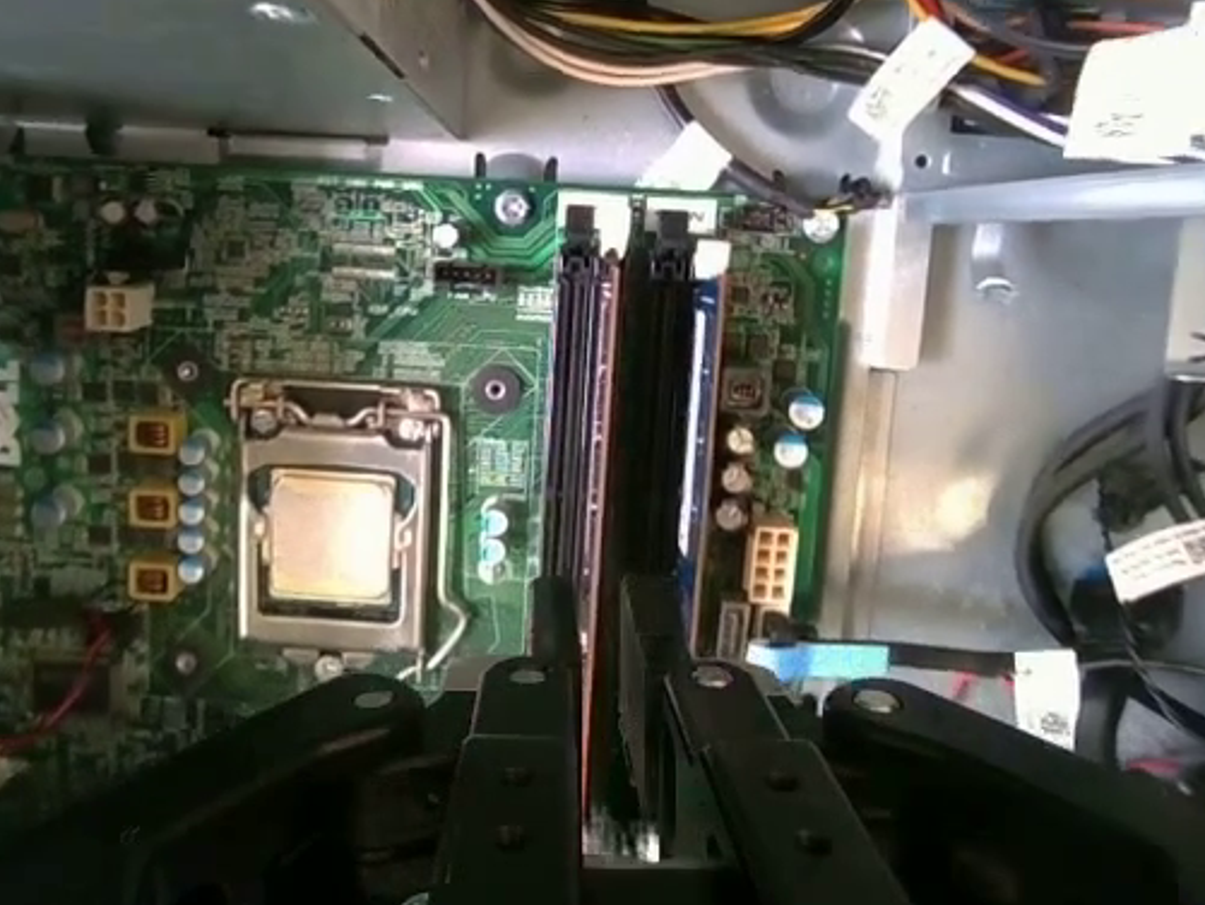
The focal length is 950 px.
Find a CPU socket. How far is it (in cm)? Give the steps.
Position in the image: (345, 463)
Opposite edges: (341, 383), (341, 651)
Span in the image = 651 - 383 = 268 px
True span: about 6.6 cm
Distance = focal length * true span / span in the image = 950 * 6.6 / 268 = 23.4 cm
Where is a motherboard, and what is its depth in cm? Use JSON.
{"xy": [205, 441], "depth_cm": 22.9}
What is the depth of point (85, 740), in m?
0.243
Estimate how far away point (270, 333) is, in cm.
22.8
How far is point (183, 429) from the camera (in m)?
0.229
